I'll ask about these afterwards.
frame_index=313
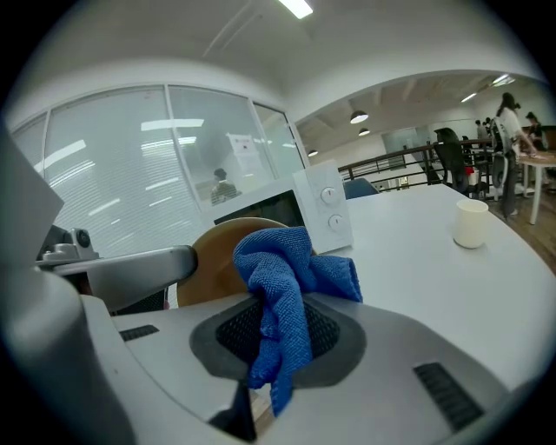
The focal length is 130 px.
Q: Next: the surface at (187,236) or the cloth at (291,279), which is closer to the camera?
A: The cloth at (291,279)
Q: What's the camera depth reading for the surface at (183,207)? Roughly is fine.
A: 823 mm
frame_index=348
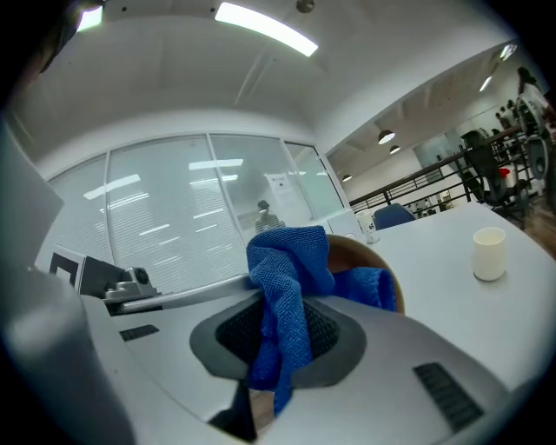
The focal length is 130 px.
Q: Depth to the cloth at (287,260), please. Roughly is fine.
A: 96 mm
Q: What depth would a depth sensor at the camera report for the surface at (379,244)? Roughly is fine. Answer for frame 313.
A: 314 mm
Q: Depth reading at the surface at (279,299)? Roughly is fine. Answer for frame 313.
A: 78 mm
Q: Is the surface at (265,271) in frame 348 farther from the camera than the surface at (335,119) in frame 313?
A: No
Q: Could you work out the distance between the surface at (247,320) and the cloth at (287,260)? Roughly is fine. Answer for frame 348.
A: 49 mm
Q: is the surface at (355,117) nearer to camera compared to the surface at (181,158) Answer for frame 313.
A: No
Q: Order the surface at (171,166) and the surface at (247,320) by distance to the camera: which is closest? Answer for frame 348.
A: The surface at (247,320)
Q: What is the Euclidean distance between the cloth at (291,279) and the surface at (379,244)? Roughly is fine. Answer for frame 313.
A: 353 mm
